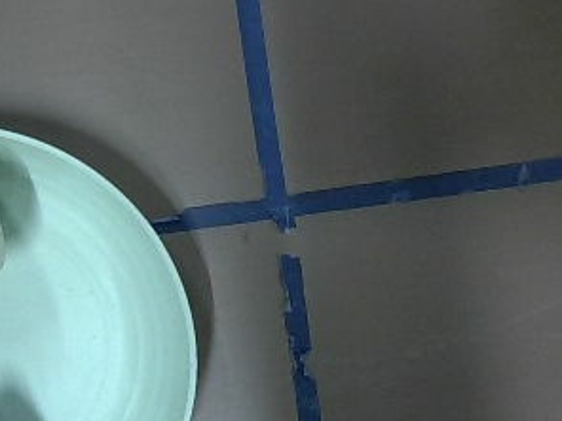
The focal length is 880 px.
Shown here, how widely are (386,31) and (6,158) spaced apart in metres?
0.17

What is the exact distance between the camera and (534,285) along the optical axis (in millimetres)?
396

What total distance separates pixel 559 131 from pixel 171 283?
179 mm

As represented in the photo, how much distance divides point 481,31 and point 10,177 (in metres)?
0.21

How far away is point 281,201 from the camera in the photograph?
0.39 meters

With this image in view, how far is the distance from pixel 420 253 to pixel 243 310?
0.268 feet

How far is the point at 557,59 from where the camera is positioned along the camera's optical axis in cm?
38.5

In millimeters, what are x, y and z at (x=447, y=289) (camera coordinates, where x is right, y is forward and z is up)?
(73, 395, -35)

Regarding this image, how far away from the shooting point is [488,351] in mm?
398

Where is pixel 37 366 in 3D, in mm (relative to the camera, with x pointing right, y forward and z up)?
(-110, 390, -70)

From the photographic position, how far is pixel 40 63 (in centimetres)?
37.9

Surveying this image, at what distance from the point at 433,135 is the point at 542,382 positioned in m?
0.12

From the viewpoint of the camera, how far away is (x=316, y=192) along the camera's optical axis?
1.274 feet

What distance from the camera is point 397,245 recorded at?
0.39 meters

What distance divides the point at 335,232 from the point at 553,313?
0.10 meters

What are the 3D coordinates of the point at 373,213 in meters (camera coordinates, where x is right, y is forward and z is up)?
(0.040, 0.390, -0.001)

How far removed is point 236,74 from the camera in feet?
1.25

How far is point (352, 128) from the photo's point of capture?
0.39m
